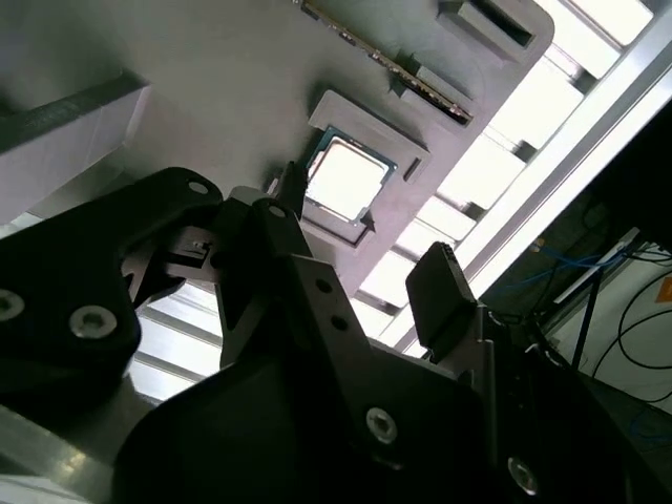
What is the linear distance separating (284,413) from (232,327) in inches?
1.66

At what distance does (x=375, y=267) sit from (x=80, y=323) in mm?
190

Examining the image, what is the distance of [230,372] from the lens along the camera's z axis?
0.072 m

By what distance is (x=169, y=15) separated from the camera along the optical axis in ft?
0.562

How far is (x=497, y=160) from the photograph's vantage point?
0.705ft

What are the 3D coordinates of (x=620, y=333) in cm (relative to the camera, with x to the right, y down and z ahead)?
(86.1, 25.3, 124.2)

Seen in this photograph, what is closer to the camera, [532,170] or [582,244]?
[532,170]

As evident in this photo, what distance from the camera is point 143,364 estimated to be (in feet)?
0.932

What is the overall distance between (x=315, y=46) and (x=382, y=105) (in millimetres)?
39

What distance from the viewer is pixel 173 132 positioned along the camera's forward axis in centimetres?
19.6

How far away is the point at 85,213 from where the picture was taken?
8.2 cm

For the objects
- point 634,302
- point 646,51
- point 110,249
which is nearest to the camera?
point 110,249

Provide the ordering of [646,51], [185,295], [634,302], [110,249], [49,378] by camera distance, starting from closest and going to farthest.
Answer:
1. [49,378]
2. [110,249]
3. [646,51]
4. [185,295]
5. [634,302]

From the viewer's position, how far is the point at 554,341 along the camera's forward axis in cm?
124.9

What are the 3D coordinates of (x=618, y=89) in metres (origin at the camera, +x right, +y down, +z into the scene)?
(0.137, -0.077, 0.198)

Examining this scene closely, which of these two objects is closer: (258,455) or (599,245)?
(258,455)

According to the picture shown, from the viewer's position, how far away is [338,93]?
0.589 ft

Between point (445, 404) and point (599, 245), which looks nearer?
point (445, 404)

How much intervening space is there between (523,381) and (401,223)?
0.140 m

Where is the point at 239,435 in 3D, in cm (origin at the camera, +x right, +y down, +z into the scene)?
(-1.4, 2.7, 6.1)

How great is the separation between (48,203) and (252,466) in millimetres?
217

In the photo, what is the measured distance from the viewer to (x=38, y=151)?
0.395ft

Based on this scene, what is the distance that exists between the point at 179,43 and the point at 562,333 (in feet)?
4.370
